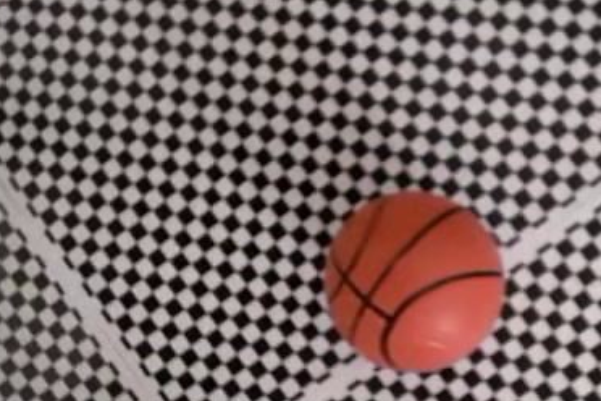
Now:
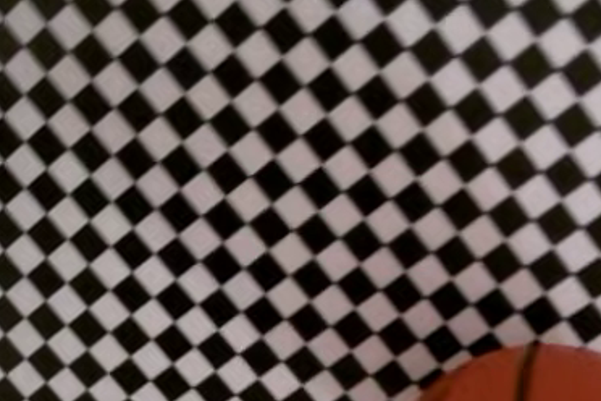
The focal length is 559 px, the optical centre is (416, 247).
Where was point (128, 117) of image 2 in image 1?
[201, 78]
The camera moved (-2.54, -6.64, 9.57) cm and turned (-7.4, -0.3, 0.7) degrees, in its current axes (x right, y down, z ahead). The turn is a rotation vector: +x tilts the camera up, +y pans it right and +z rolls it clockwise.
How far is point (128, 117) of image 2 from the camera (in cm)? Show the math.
In image 1: (201, 78)
Lens distortion: small
Without the rotation = (201, 78) rotated by (7.4, 0.3, -0.7) degrees = (191, -1)
Shift in y = -1 − 117 = -118 px
Pixels from centre = -1 − 247 = -248 px
Depth = (focal length × move down − pixels from centre × move ahead) / shift = (559 × (-6.64) − (-248) × 9.57) / (-118) = (-3711.76 − (-2373.36)) / (-118) = -1338.4 / (-118) = 11.3 cm
